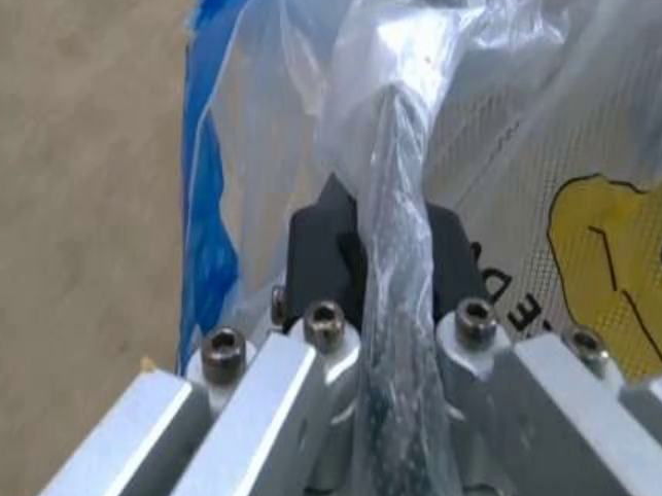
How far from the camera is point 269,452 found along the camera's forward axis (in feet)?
0.239

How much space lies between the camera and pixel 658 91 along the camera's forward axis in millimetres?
182

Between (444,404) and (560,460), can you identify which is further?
(444,404)

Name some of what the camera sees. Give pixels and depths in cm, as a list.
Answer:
- crinkly printed bag (487, 87): 16.9 cm

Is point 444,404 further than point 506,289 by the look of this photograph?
No

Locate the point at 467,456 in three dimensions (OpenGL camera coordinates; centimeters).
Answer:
(2.7, -3.0, -9.9)

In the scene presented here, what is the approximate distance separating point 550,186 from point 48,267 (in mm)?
400

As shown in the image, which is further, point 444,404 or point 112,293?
point 112,293

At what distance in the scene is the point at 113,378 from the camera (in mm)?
429

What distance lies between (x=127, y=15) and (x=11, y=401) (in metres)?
0.314

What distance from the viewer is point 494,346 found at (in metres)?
0.098

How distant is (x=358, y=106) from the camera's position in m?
0.124

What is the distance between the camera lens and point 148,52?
1.743ft

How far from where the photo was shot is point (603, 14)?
0.543 ft

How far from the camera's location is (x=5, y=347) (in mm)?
397

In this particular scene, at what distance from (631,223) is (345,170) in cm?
14.8

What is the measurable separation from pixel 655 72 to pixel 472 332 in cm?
13.7

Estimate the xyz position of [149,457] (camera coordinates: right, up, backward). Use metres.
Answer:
(-0.027, -0.023, -0.075)
